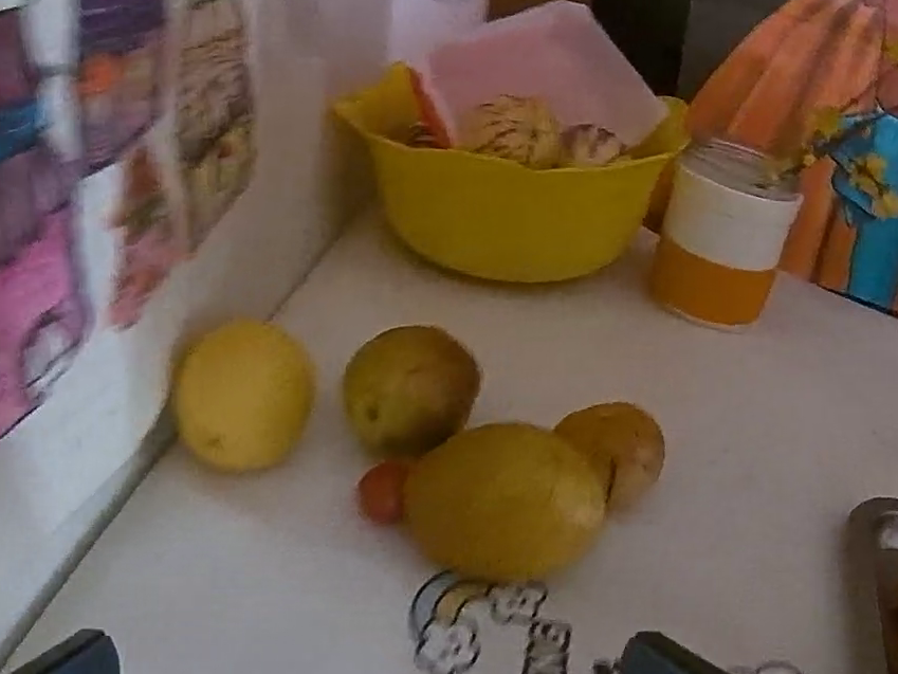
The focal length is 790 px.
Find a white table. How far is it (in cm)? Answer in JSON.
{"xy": [732, 390], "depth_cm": 39.2}
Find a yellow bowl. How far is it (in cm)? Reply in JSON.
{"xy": [506, 210], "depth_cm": 39.5}
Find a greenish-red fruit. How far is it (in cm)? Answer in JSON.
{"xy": [411, 390], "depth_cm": 29.7}
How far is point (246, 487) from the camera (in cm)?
30.7
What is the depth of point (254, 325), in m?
0.307
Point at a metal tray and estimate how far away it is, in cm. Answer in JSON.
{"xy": [892, 528], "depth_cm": 30.0}
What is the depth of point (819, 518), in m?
0.315
